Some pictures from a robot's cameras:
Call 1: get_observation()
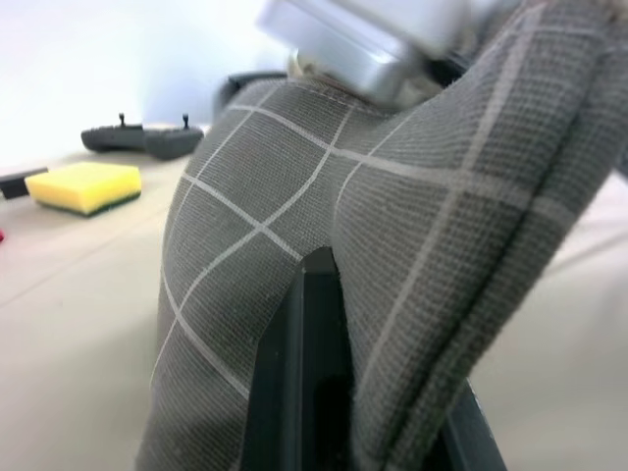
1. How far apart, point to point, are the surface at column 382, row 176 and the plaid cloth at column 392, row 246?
About 1.6 cm, straight-line.
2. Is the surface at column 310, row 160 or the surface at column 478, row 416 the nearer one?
Looks like the surface at column 478, row 416.
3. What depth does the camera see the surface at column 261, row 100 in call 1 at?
12.1 cm.
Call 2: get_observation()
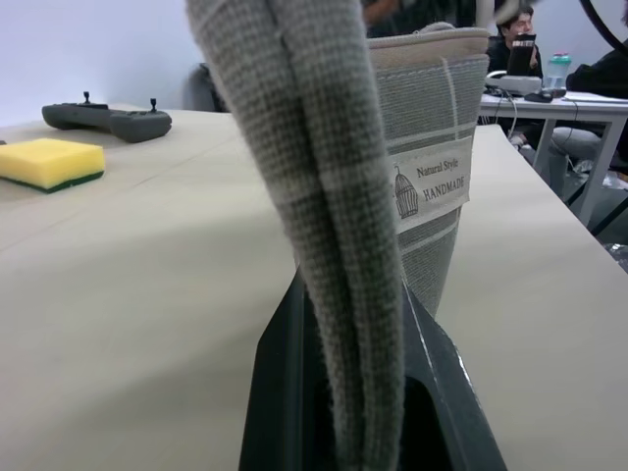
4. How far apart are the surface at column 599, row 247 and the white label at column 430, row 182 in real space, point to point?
Best guess: 23.8 cm.
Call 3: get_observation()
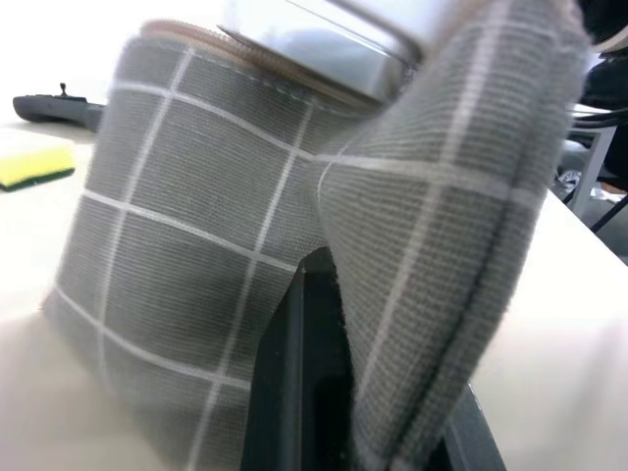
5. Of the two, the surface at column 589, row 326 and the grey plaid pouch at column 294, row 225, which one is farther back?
The farther one is the surface at column 589, row 326.
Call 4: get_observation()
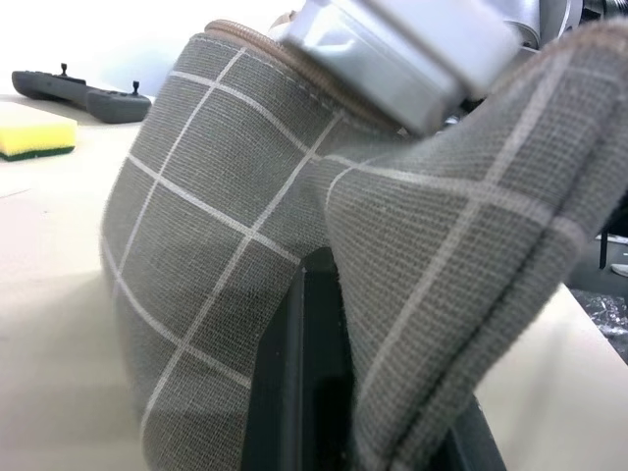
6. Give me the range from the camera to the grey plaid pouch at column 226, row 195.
It's 9.9 cm away.
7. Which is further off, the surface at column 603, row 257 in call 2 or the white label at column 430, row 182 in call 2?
The surface at column 603, row 257 in call 2 is the farther one.
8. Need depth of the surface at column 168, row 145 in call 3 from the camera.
The camera is 8.7 cm from the surface at column 168, row 145 in call 3.
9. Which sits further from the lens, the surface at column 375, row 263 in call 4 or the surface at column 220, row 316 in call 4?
The surface at column 220, row 316 in call 4 is farther.
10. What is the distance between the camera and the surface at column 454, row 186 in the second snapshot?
Roughly 13.6 cm.
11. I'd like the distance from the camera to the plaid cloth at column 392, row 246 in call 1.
6.0 cm from the camera.
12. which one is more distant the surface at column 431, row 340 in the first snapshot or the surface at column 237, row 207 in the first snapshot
That's the surface at column 237, row 207 in the first snapshot.
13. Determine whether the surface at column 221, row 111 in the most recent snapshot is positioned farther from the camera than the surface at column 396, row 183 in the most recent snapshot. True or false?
True.
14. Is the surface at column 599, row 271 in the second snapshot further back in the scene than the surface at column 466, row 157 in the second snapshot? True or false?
True.
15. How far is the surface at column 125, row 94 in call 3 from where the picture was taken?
Roughly 9.1 cm from the viewpoint.
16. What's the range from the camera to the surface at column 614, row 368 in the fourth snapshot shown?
Somewhere near 22.6 cm.
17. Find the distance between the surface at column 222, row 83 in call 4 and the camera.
Close to 10.2 cm.
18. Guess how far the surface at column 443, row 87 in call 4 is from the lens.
Maybe 8.3 cm.
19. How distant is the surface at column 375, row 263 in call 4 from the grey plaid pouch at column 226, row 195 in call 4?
Close to 5.2 cm.
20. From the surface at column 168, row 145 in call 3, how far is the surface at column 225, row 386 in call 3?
5.6 cm
